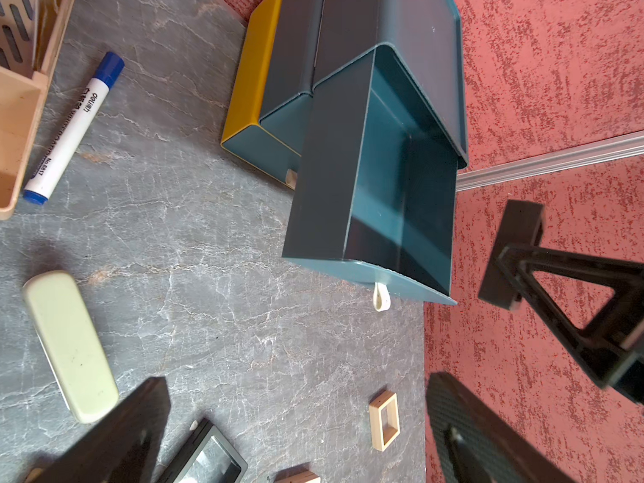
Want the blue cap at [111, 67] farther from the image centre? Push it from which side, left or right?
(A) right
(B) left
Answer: A
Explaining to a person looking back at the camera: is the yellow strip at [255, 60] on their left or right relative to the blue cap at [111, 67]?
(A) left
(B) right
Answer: A
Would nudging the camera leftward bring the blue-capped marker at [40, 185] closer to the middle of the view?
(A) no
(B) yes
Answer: B
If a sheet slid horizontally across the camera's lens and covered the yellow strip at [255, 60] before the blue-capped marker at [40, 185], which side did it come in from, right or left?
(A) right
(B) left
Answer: A
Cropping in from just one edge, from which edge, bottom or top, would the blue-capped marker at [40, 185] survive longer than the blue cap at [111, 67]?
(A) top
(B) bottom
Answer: A
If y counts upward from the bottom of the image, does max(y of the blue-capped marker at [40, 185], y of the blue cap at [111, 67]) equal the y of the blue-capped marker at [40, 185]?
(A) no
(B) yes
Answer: A
